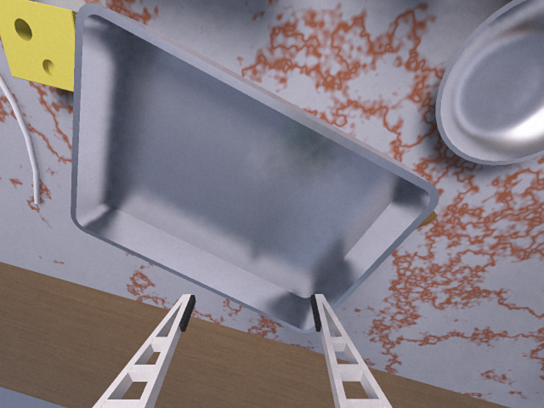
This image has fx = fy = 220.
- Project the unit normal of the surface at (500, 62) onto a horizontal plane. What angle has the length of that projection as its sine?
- 0°.
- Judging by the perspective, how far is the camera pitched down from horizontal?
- 63°.
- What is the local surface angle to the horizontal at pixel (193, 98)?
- 0°.
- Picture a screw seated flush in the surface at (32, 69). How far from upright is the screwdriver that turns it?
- 0°.
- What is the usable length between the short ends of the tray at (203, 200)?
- 25cm.
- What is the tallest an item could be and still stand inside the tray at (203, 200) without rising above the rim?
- 4cm.
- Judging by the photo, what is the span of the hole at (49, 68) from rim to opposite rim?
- 1cm.
